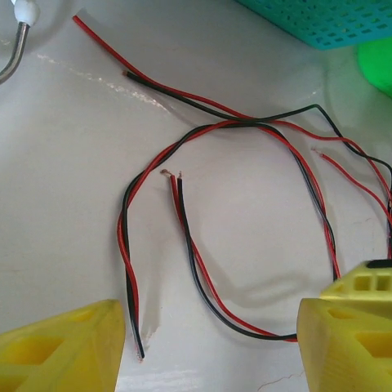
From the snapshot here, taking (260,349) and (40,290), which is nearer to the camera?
(40,290)

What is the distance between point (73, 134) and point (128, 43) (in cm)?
7.6

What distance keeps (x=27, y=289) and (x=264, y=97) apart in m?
0.228

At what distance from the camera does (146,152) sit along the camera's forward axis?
216mm

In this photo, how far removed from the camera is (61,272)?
0.183m

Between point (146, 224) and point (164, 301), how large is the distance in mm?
53

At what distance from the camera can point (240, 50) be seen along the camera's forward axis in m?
0.269

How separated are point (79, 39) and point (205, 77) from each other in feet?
0.307

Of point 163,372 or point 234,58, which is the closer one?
point 163,372

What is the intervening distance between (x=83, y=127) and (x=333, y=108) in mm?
256

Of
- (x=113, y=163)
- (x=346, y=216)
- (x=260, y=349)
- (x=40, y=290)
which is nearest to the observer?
(x=40, y=290)

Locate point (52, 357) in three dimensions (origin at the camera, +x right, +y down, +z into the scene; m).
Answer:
(-0.028, 0.032, 0.063)

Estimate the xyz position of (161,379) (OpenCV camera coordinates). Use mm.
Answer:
(-23, 120, 209)

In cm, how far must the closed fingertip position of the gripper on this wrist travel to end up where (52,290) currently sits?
12.3

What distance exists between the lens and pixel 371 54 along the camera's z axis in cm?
33.9

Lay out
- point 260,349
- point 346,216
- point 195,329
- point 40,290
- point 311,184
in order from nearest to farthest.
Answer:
point 40,290, point 195,329, point 260,349, point 311,184, point 346,216

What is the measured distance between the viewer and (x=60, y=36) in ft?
0.635

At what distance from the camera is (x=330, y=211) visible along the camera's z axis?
1.027 feet

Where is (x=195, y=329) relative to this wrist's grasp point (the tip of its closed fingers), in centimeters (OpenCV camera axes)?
(-0.5, 5.9, 13.1)

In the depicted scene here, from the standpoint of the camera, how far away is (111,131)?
0.673 feet

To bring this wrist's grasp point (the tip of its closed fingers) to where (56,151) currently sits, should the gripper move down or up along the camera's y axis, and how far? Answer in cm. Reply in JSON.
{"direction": "up", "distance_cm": 6.0}

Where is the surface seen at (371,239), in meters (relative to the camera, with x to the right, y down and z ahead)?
(0.193, 0.048, 0.346)

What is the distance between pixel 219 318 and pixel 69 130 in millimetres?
165

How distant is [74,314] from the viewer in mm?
82

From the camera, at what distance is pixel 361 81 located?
363mm

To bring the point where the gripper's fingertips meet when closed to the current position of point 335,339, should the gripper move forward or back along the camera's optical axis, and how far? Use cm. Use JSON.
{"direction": "back", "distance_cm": 2.6}

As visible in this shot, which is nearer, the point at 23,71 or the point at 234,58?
the point at 23,71
